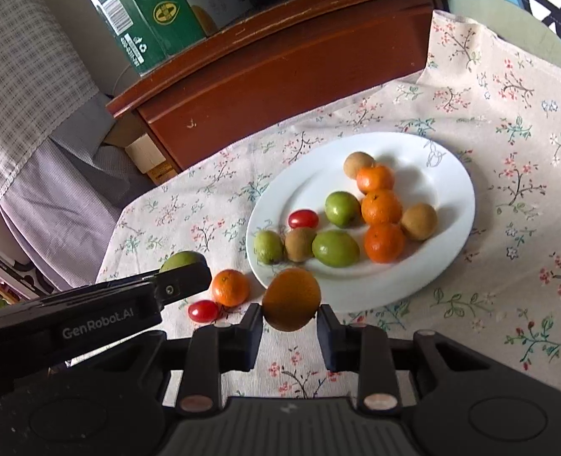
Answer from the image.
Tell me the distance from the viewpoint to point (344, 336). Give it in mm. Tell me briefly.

99 millimetres or so.

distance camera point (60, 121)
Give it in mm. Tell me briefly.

Maybe 497 millimetres.

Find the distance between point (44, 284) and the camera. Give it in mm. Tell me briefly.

Roughly 703 millimetres.

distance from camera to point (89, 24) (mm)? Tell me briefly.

570 millimetres, roughly.

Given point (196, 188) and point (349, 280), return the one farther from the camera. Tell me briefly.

Point (196, 188).

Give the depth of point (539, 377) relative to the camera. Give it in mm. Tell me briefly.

About 120 millimetres.

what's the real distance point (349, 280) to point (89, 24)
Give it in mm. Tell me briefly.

Estimated: 861 millimetres.

